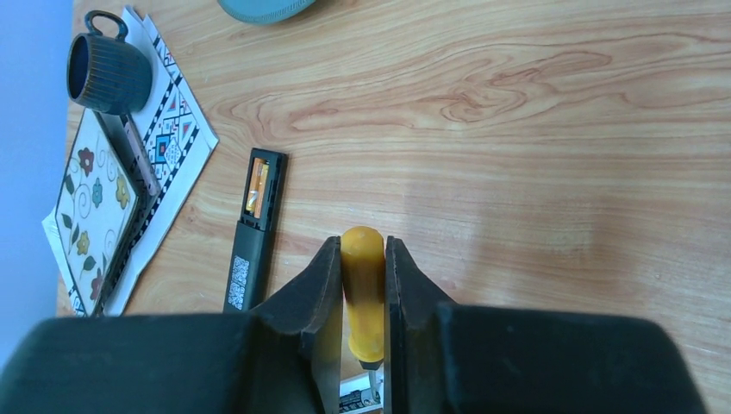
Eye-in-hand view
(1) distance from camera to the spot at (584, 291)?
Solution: approx. 0.168 metres
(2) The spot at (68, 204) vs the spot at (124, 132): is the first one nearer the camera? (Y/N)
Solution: N
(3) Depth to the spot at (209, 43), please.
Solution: approx. 0.362 metres
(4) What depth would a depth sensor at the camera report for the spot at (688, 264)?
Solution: approx. 0.147 metres
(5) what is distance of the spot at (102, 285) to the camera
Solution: approx. 0.456 metres
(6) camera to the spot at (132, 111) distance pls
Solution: approx. 0.445 metres
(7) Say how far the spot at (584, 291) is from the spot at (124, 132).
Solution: approx. 0.514 metres
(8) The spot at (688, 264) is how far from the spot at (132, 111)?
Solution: approx. 0.525 metres
